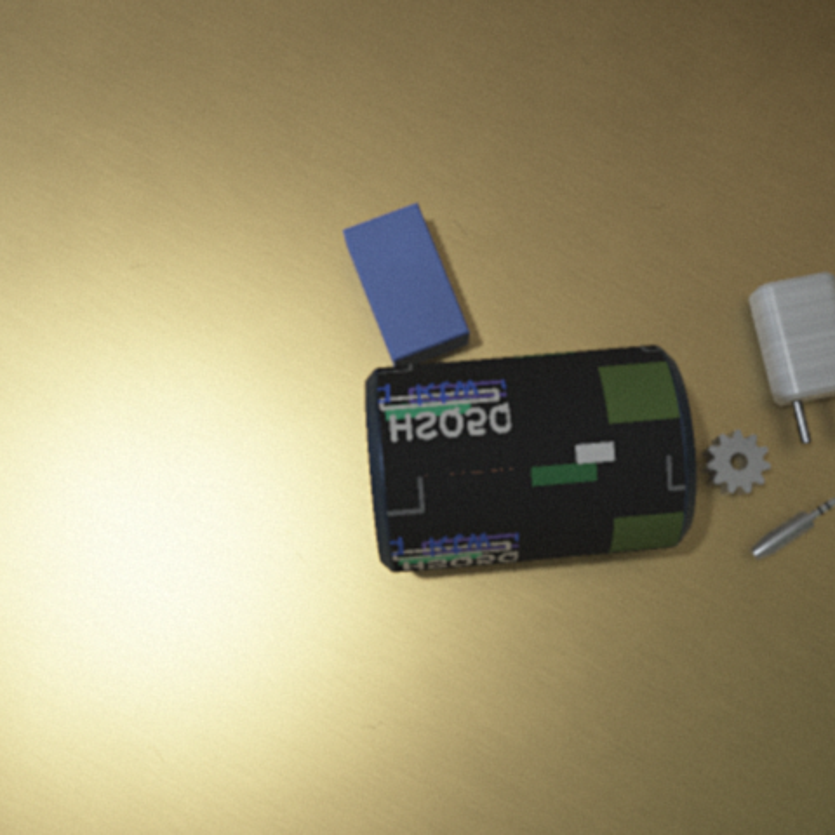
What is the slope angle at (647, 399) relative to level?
20°
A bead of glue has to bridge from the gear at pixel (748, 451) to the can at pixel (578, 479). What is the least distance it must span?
0.017 metres
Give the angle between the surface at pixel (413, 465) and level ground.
6°
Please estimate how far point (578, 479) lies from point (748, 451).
0.096 metres
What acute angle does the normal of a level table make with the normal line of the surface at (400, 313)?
0°
